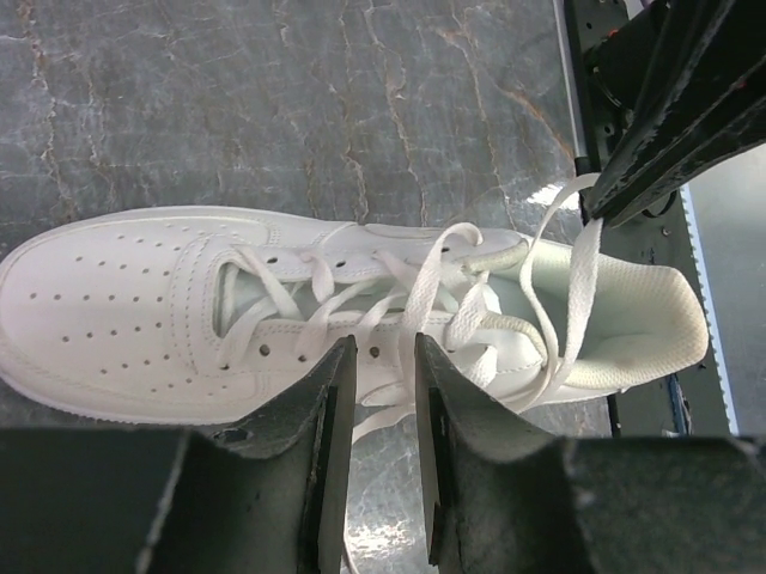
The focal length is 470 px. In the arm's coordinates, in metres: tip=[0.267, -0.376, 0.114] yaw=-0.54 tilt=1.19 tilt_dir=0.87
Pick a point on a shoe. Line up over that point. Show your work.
Shoe: pixel (165, 316)
Going straight down, the gripper lands at: (369, 353)
Gap right in the picture ≈ -0.067 m
Gap up in the picture ≈ 0.012 m
Picture right, in the arm's axes = (cos(yaw), sin(yaw)) = (cos(-0.54), sin(-0.54)) = (0.858, -0.514)
Picture up, in the arm's axes = (-sin(yaw), cos(yaw)) = (0.514, 0.858)
Move = gap right · picture right + gap up · picture up = -0.067 · (0.858, -0.514) + 0.012 · (0.514, 0.858) = (-0.051, 0.045) m
Target = tip + move = (0.267, -0.376) + (-0.051, 0.045) = (0.216, -0.331) m
Length of the move = √((-0.051)² + 0.045²) = 0.068 m
Already lined up (within 0.02 m)? 0.068 ≥ 0.02, so no
